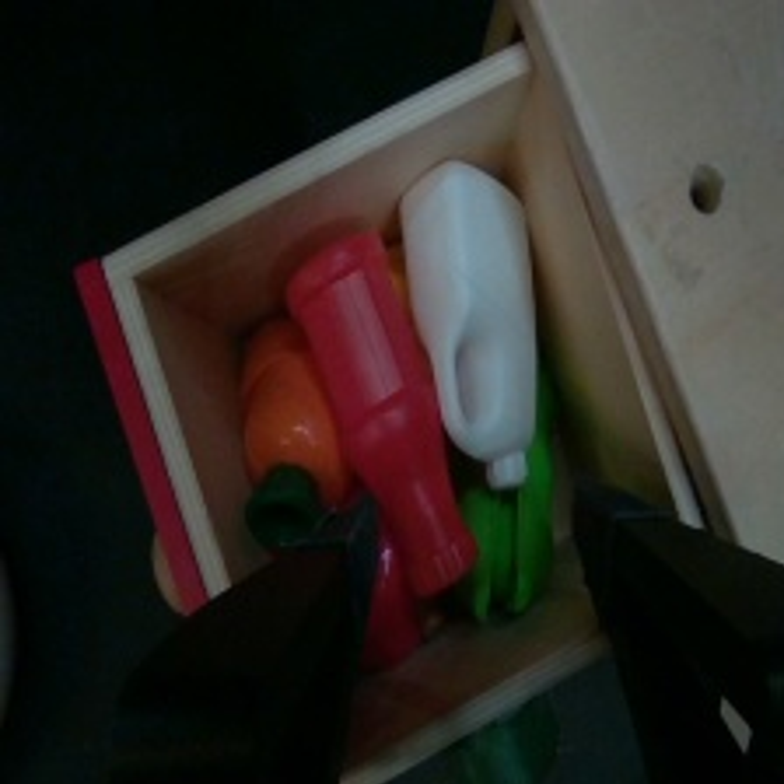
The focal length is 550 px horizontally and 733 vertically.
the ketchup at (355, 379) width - 1.0 in
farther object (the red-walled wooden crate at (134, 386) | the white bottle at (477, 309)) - the white bottle
